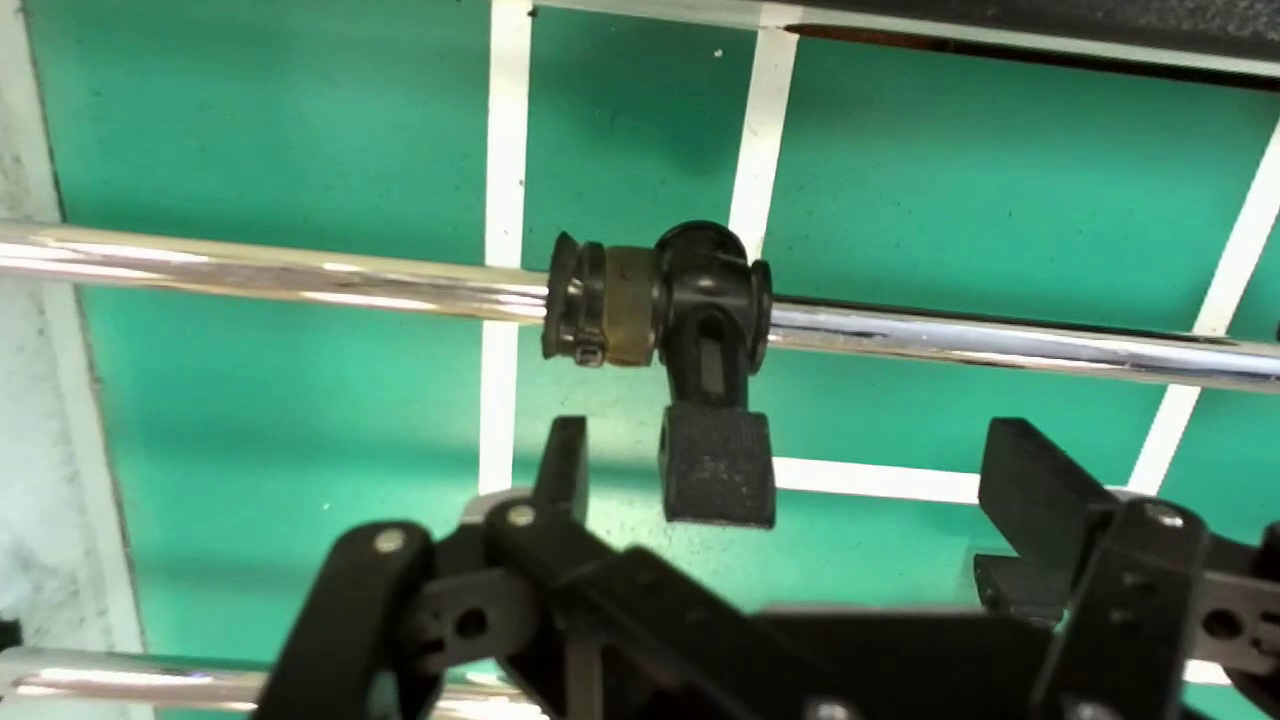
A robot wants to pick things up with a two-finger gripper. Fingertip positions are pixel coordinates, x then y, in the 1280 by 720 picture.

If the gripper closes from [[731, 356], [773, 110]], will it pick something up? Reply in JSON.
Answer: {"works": false, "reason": "finger_hits_object"}

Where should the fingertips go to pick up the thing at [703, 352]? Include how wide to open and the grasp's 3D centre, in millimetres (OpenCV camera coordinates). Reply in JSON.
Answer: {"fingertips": [[599, 421], [815, 398]], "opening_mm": 51, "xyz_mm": [14, 11, 171]}

